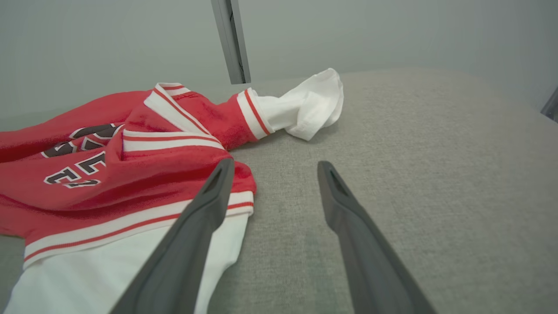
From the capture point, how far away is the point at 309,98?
20.3 cm

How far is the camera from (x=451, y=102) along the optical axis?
0.252 meters

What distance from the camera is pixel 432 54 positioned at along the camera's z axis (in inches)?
22.86

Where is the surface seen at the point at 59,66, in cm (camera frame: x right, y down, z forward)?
(-66.4, -26.7, 61.0)

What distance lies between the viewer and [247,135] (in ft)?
0.664

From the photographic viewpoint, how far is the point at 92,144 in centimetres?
20.6

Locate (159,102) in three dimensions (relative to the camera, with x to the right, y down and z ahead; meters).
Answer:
(-0.113, -0.050, 0.200)

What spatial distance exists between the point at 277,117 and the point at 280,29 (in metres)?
0.466

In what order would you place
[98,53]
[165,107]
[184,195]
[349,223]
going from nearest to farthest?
[349,223], [184,195], [165,107], [98,53]

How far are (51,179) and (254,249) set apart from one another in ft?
0.620

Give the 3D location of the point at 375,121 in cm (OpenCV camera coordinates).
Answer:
(10.4, -3.6, 22.8)

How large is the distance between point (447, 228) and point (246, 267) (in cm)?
13.1

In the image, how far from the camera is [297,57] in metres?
0.603

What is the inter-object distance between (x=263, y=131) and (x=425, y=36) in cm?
61.3

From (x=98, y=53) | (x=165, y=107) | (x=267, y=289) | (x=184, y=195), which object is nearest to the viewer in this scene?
(x=267, y=289)

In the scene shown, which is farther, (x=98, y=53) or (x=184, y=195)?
(x=98, y=53)

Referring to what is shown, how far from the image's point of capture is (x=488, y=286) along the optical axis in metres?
0.111

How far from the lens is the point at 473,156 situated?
181 mm

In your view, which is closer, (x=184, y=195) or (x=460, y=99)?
(x=184, y=195)

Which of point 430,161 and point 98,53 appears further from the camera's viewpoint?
point 98,53

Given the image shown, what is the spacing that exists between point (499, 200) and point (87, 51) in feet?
2.926

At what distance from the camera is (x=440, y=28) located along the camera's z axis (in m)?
0.540

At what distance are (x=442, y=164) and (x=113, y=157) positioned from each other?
0.266 meters
